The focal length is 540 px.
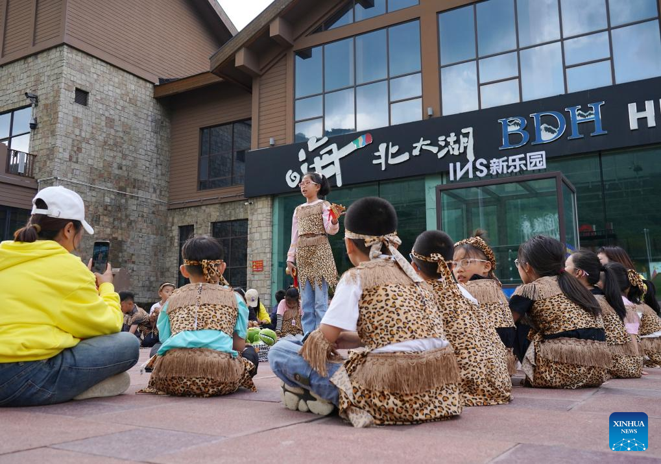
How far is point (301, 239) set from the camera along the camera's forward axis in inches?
249

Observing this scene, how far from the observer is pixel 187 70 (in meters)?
18.9

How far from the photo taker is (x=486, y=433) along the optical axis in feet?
7.57

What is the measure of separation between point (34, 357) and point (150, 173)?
15.0 m

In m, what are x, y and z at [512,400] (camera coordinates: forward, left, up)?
(3.28, -1.11, -1.02)

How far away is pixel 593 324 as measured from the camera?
3.85 m

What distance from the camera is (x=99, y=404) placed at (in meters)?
3.07

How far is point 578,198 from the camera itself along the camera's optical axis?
10773mm

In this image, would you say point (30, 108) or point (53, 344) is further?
point (30, 108)

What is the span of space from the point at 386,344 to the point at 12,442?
155 cm

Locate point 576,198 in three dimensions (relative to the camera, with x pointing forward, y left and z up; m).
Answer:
(10.08, -4.60, 0.62)

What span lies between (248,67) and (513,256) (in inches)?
366

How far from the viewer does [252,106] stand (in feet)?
51.2

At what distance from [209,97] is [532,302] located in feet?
48.1

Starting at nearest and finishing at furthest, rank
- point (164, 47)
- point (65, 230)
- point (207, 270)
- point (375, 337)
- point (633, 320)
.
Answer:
point (375, 337), point (65, 230), point (207, 270), point (633, 320), point (164, 47)

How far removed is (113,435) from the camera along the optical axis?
2211 mm

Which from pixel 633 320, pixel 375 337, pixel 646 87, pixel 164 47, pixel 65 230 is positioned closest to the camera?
pixel 375 337

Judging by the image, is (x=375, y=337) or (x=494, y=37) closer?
(x=375, y=337)

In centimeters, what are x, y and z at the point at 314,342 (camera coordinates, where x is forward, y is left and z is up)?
(252, 7, -51)

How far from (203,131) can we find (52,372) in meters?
14.9

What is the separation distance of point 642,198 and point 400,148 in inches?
198

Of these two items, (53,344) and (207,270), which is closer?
(53,344)

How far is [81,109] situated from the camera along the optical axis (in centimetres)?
1518
